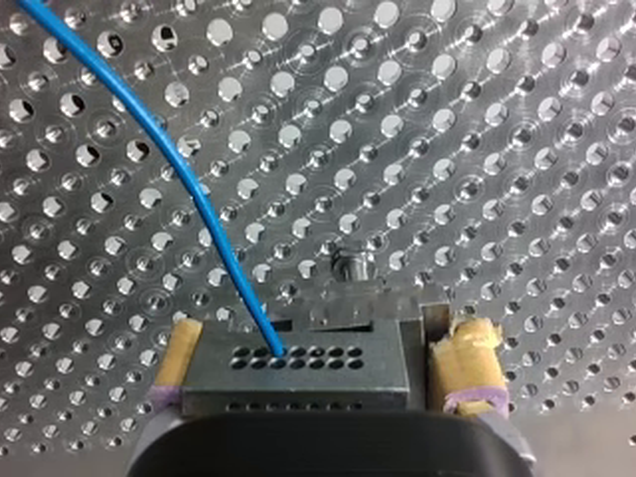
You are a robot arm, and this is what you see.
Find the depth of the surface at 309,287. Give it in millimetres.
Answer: Around 266 millimetres.
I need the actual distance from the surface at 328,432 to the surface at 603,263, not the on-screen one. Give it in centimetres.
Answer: I'd say 21 centimetres.
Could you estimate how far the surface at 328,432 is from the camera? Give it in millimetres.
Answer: The depth is 94 millimetres.
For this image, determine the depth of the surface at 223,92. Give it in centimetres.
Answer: 23 centimetres from the camera.
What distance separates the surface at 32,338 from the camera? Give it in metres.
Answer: About 0.28 metres.
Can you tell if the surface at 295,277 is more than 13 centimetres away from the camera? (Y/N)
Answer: Y
